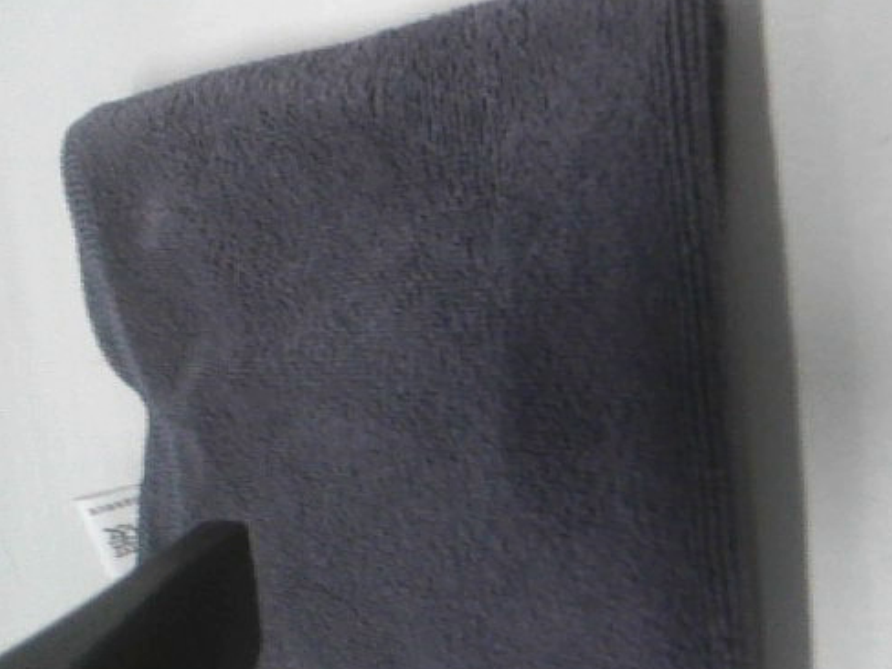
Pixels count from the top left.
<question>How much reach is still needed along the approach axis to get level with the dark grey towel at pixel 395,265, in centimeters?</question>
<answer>About 3.4 centimeters</answer>
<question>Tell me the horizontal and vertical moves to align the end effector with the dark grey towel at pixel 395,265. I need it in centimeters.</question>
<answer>Left by 2.8 centimeters / up by 3.3 centimeters</answer>
